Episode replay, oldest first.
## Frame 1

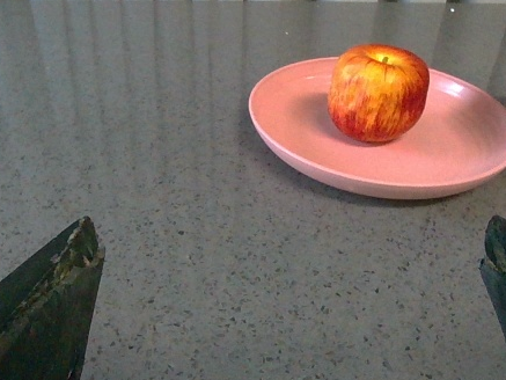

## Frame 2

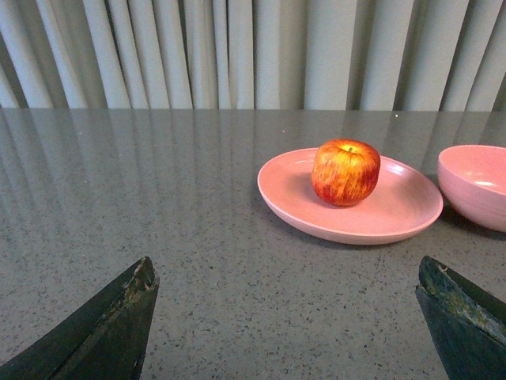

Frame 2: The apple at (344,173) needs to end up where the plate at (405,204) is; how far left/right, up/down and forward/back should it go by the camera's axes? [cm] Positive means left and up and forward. (-7.7, -3.0, 3.7)
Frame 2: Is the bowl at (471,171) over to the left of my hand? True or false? False.
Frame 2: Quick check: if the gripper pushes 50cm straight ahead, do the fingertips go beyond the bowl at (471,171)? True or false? True.
